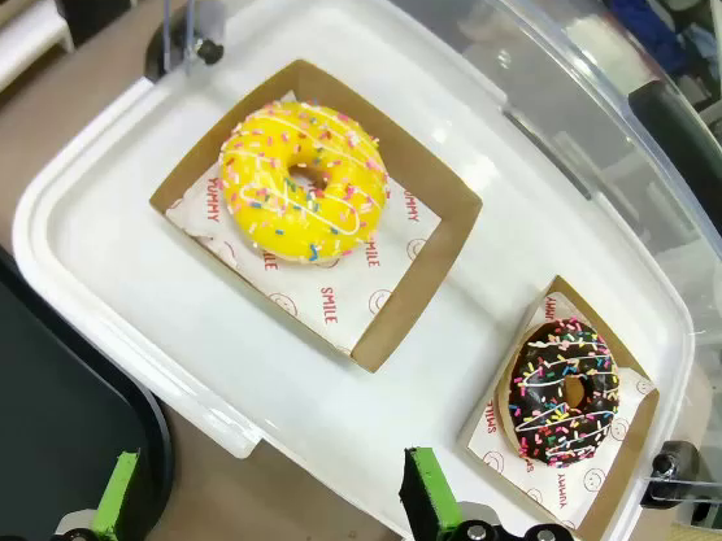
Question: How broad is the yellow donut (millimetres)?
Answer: 89 mm

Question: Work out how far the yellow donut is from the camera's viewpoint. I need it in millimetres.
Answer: 232 mm

